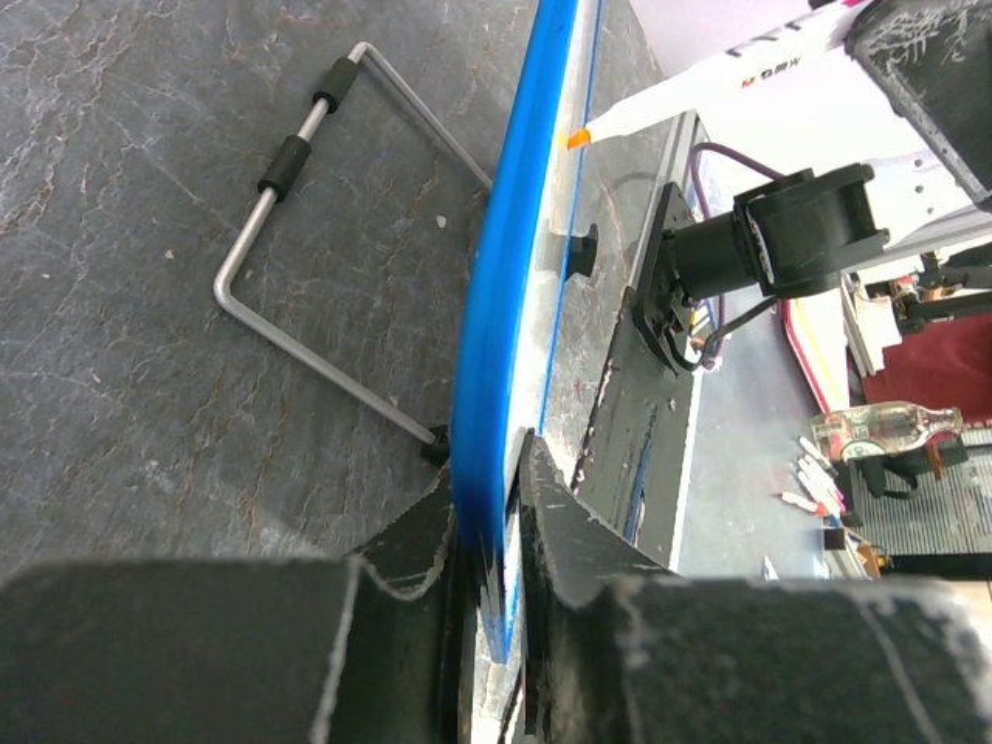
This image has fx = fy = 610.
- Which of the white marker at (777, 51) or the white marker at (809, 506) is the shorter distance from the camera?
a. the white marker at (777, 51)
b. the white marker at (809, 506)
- a.
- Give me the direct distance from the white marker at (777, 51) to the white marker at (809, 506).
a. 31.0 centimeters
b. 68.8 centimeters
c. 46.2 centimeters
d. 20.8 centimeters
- b.
